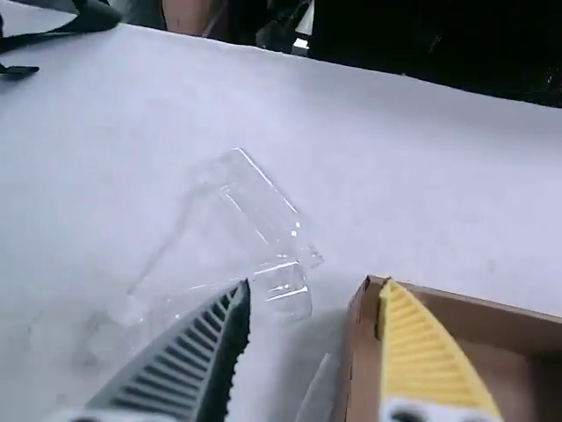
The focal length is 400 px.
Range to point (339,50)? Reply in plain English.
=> Point (339,50) appears at a camera distance of 0.553 metres.
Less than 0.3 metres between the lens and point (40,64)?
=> no
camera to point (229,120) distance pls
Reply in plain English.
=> Point (229,120) sits 0.368 metres from the camera.
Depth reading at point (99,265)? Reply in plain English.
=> Point (99,265) appears at a camera distance of 0.275 metres.
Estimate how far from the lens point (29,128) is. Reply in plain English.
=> Point (29,128) sits 0.340 metres from the camera.
